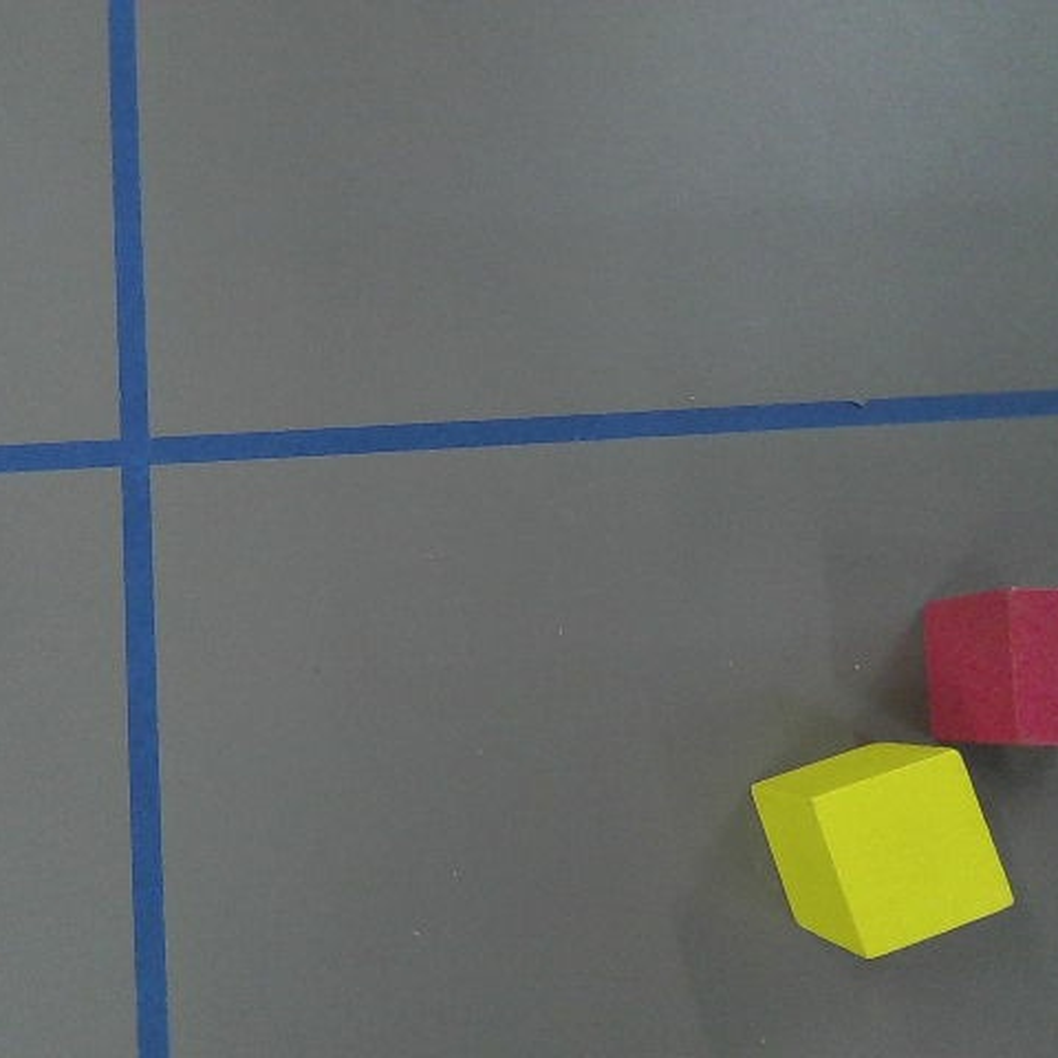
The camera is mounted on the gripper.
Side to side, the width of the yellow block @ (876, 827) is about 66 millimeters.
In this image, the depth of the yellow block @ (876, 827) is roughly 316 millimeters.
Measured from the camera, the red block @ (1021, 660) is 323 millimeters away.
